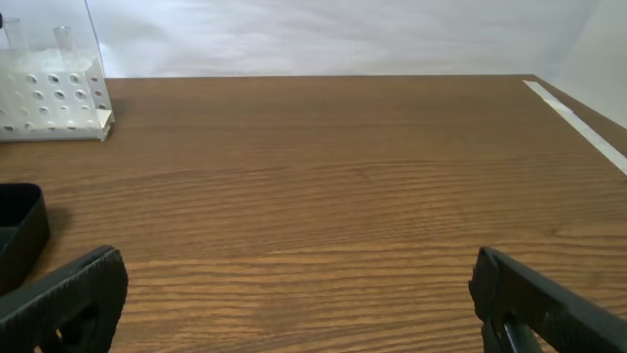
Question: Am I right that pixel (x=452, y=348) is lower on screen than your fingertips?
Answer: Yes

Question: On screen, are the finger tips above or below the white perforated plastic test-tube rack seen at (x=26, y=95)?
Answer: Below

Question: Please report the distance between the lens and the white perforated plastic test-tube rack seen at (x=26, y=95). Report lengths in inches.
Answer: About 15.5in

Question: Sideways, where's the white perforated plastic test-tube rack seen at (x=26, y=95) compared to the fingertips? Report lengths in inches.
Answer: 12.6in left

